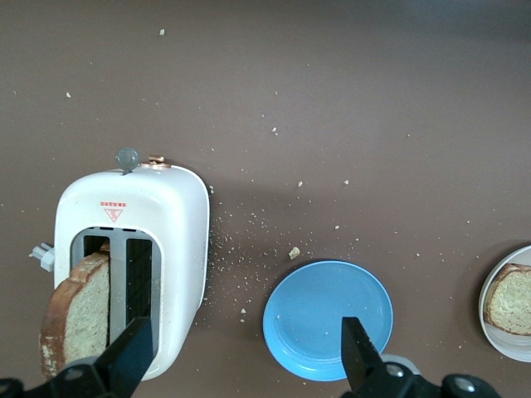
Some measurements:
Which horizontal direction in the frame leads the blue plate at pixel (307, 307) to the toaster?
left

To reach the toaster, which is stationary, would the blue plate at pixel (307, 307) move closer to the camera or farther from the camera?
closer

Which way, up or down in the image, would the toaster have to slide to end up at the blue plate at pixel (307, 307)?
down

